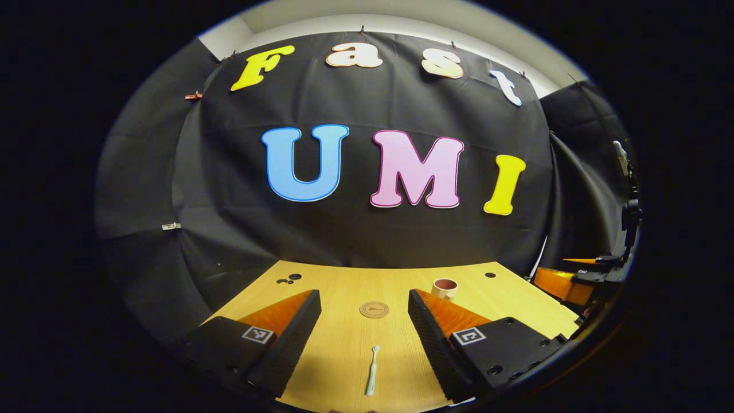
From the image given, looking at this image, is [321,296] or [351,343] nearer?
[351,343]

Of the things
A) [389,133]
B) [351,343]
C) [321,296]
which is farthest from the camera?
[389,133]

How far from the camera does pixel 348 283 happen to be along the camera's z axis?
2.084ft

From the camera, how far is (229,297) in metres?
0.531

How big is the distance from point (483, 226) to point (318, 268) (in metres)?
0.756

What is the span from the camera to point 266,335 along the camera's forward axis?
6.6cm

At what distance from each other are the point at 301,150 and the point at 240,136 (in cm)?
29.8

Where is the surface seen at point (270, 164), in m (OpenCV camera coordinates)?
(-0.357, -0.186, 0.592)

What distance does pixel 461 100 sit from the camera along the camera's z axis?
1.873 ft

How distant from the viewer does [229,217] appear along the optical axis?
0.594 metres

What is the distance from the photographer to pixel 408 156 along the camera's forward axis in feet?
2.037

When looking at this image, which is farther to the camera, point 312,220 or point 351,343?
point 312,220

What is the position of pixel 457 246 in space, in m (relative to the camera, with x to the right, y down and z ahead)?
(0.400, 0.188, 0.723)

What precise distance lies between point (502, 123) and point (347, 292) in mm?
1038

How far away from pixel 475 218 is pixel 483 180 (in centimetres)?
18.7

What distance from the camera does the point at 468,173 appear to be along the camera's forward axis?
0.643m

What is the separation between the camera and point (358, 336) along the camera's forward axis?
0.353 m
